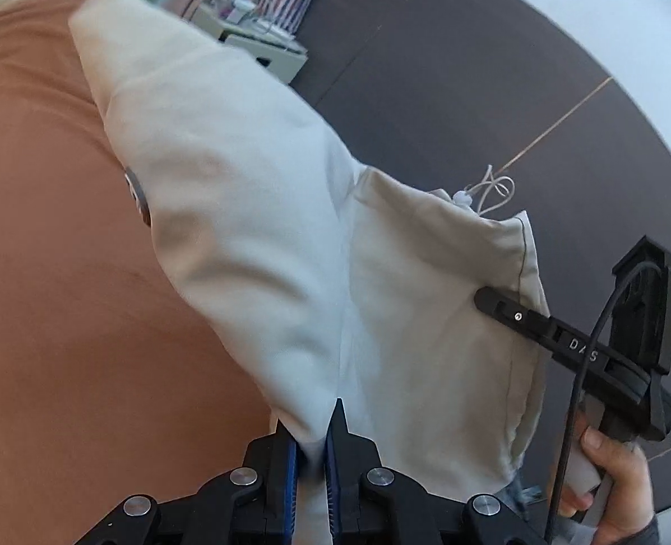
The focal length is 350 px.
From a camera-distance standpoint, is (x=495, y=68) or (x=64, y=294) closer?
(x=64, y=294)

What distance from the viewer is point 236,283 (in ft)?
0.288

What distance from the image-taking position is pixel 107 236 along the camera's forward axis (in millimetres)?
266

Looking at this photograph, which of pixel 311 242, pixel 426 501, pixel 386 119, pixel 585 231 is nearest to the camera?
pixel 426 501

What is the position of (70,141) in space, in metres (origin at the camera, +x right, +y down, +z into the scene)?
(-0.299, -0.167, 0.295)

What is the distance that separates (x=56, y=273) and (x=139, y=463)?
0.164m

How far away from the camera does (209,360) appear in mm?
259

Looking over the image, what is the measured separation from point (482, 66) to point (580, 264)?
27.37 inches

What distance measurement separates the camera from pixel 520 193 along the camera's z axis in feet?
3.172

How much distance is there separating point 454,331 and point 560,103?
104.2cm

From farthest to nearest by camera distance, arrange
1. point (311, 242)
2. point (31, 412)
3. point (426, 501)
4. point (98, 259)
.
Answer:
point (98, 259) > point (31, 412) > point (311, 242) > point (426, 501)

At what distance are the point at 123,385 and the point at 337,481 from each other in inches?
7.87

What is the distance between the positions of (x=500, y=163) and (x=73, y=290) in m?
1.118

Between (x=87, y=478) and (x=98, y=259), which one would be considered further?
(x=98, y=259)

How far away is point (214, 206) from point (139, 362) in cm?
19.1

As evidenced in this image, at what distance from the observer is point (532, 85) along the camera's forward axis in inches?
33.23

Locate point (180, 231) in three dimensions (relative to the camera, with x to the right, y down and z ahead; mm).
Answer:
(-41, -12, 86)

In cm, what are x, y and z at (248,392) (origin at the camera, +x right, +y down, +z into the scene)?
(-7.1, 9.7, 26.4)

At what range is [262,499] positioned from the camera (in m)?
0.063

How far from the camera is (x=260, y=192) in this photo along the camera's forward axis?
0.095 meters

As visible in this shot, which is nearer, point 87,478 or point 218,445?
point 87,478

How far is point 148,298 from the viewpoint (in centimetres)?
25.9

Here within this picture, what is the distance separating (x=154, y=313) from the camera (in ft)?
0.831
